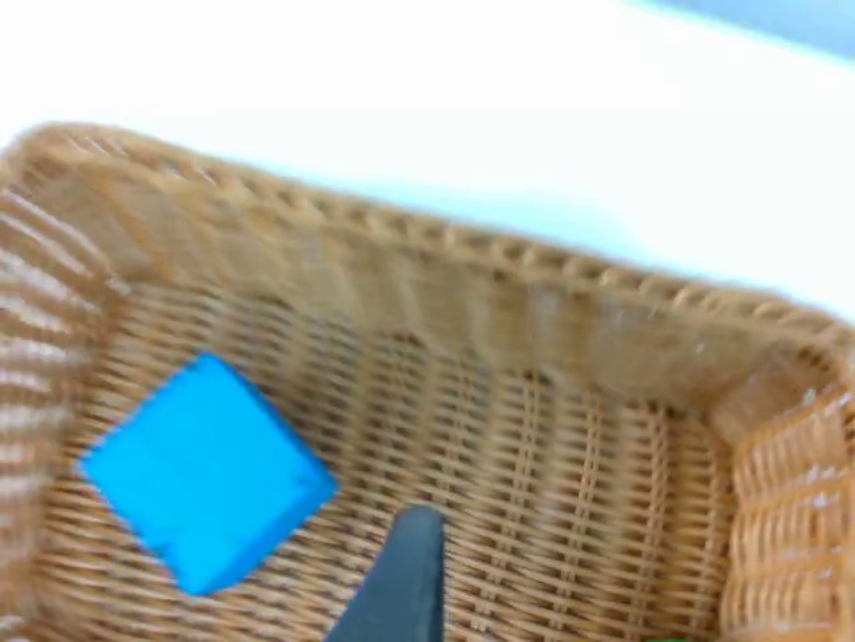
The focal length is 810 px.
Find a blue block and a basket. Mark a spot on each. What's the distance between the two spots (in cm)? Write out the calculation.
Blue block: pixel (206, 474), depth ≈ 23.9 cm
Basket: pixel (628, 440), depth ≈ 29.4 cm
Difference in the image plane ≈ 13.7 cm
Depth difference = 29.4 − 23.9 = 5.5 cm
Distance = √(difference in the image plane² + depth difference²) = √(13.7² + 5.5²) = 14.8 cm
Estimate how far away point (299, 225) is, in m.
0.26
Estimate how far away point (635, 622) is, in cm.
28.2
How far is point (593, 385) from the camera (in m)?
0.30
